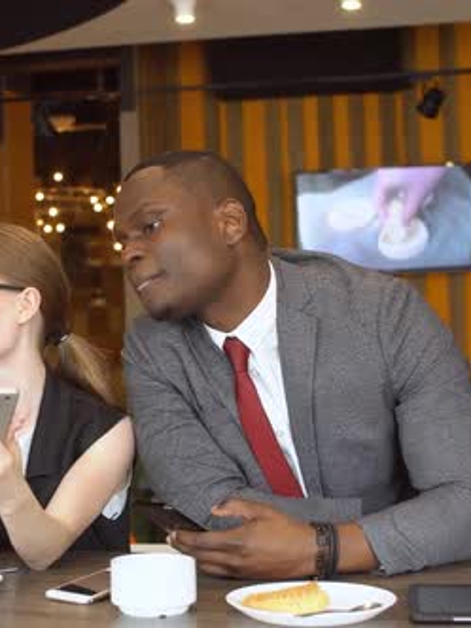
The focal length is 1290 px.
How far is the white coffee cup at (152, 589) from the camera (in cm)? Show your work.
Edge pixels: (110, 585), (197, 585)
Real size ≈ 12.5 cm
Apparent size = 197 − 110 = 87 px
Distance = focal length × real size ÷ apparent size = 1290 × 12.5 ÷ 87 = 185.3 cm
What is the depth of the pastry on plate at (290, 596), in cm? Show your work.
Edge pixels: (244, 607), (328, 594)
Real size ≈ 11.9 cm
Apparent size = √((328 − 244)² + (607 − 594)²) = 85 px
Distance = focal length × real size ÷ apparent size = 1290 × 11.9 ÷ 85 = 180.6 cm
